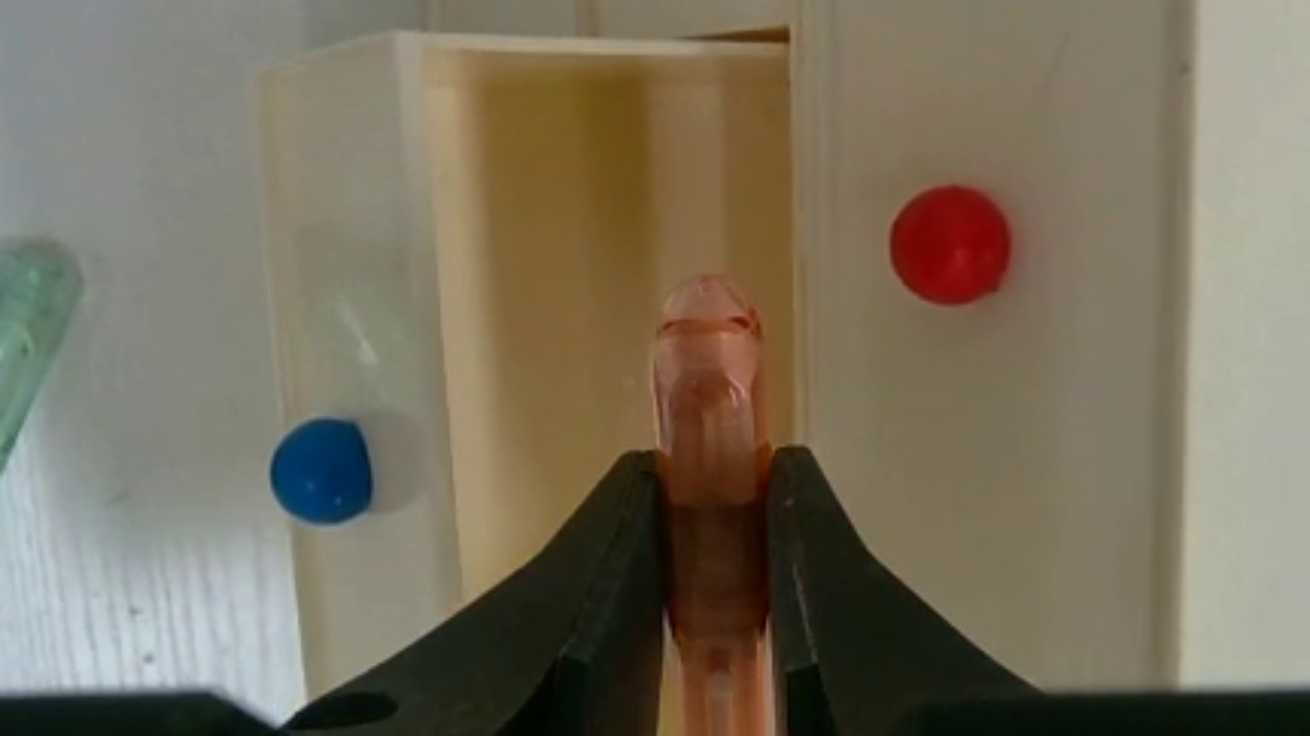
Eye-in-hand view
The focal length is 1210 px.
Prompt: Suppose the picture is shown in a mirror. Does the blue knob then appear on the left?
A. yes
B. no
Response: B

Prompt: Which vertical rule-of-thirds line is the blue knob farther from: left or right?
A. left
B. right
Response: B

